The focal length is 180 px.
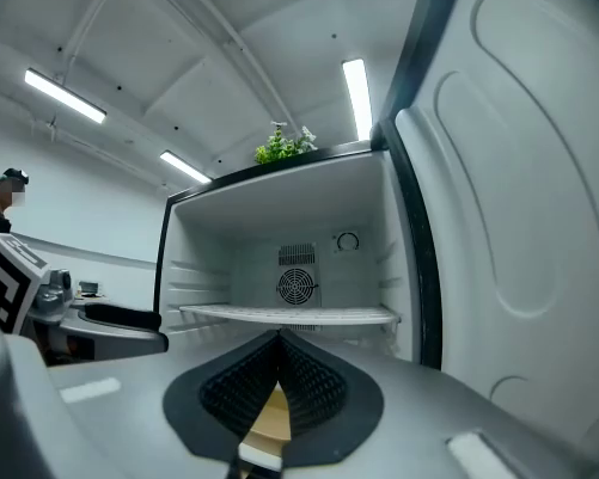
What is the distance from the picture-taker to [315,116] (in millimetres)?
2549

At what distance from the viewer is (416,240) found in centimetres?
13.4

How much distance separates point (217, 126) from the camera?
2.426 m

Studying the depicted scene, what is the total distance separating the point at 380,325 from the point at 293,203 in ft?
0.937

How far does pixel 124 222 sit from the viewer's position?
8.082 feet

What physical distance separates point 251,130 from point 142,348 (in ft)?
10.491

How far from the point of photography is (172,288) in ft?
0.915

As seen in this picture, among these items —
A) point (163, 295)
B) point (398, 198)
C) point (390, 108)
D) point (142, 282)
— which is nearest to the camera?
point (390, 108)

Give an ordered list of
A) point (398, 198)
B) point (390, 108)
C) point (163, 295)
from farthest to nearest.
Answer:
1. point (163, 295)
2. point (398, 198)
3. point (390, 108)

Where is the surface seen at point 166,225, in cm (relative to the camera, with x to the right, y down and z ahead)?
(-25.5, -3.0, 29.5)

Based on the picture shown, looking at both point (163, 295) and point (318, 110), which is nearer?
point (163, 295)

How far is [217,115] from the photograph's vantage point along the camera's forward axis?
88.30 inches

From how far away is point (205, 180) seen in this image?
2.831 metres

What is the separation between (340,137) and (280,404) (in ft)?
11.518

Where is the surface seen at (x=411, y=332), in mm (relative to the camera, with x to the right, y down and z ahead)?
(110, 88, 149)

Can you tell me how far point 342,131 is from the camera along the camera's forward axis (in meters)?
2.850

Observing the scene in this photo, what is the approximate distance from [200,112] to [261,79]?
1.040 m

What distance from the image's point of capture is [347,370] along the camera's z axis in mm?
64

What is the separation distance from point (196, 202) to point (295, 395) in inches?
12.62

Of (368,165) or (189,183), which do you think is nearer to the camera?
(368,165)

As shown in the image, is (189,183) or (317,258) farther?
(189,183)

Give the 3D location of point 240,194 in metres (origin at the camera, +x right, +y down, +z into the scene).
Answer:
(-0.094, -0.075, 0.280)

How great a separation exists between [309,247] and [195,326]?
30.2 centimetres
